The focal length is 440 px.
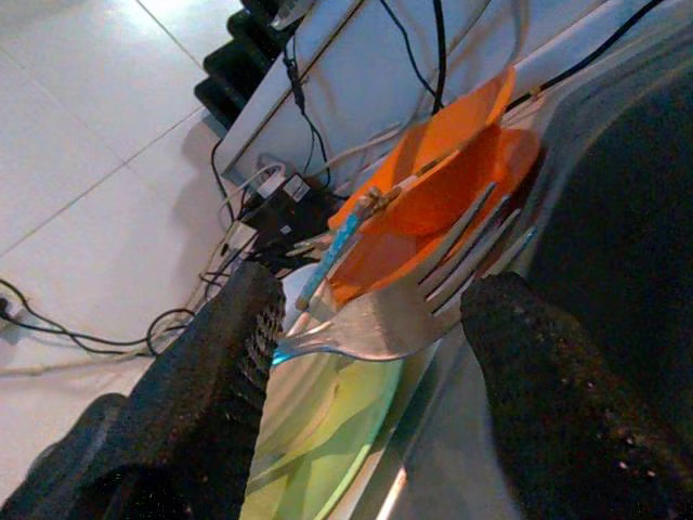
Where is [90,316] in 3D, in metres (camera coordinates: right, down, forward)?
(-0.423, 0.102, 0.714)

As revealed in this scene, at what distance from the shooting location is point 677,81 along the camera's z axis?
0.949 feet

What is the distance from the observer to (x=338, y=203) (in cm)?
71.8

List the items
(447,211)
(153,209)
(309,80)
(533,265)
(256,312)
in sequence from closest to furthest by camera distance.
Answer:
1. (256,312)
2. (533,265)
3. (447,211)
4. (309,80)
5. (153,209)

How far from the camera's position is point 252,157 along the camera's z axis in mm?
804

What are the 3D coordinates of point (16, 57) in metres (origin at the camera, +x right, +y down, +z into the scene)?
(-0.569, -0.340, 0.748)

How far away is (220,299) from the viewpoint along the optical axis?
85mm

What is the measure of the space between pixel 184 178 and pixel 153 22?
1.089ft

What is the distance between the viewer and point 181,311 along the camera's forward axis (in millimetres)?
761

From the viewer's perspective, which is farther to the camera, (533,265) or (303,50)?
(303,50)

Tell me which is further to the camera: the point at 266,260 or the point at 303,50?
the point at 266,260

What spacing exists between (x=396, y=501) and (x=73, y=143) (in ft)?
2.703

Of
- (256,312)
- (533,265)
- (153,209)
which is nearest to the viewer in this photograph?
(256,312)

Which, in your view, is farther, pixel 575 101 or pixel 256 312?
pixel 575 101

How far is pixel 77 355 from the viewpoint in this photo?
0.701 metres

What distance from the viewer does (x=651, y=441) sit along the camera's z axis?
0.057 meters

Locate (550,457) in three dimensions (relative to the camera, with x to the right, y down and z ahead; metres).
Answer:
(0.033, 0.032, 0.069)

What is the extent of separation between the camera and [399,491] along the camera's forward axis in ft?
0.616

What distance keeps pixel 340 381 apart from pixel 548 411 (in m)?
0.227

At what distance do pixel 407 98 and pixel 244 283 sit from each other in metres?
0.475

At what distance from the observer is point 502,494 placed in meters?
0.159

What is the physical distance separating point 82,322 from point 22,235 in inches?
6.64

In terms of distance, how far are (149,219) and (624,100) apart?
74.2 centimetres
